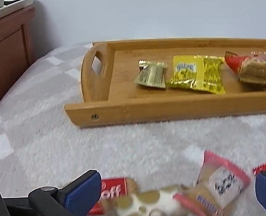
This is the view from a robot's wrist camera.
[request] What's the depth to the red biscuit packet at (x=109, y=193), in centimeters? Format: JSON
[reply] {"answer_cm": 20.6}
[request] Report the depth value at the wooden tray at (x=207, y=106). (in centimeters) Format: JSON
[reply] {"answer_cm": 28.3}
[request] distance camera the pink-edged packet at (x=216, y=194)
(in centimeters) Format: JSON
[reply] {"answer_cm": 17.3}
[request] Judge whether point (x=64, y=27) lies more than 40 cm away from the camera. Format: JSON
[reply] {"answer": true}
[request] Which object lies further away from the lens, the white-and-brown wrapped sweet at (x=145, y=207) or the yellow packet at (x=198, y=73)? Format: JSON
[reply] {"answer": "yellow packet"}
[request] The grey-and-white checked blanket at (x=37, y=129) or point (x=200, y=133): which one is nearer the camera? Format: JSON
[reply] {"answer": "point (x=200, y=133)"}
